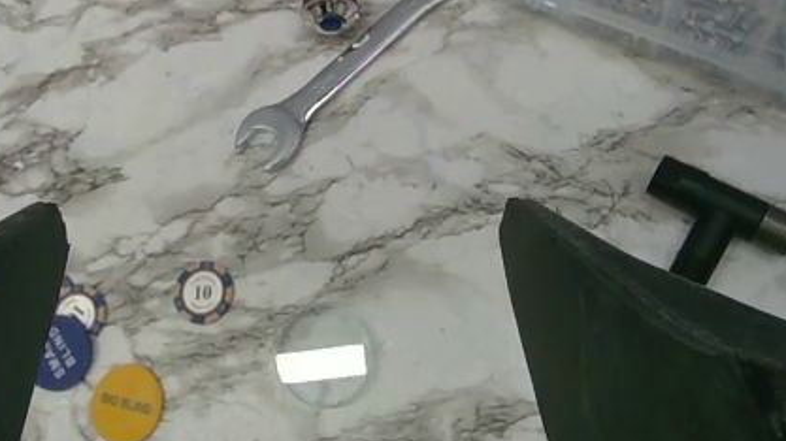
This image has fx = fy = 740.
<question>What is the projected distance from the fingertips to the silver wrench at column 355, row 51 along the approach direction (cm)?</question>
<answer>28.3 cm ahead.</answer>
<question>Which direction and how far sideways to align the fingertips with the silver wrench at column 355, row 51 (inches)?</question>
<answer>1.5 in to the right, approximately.</answer>
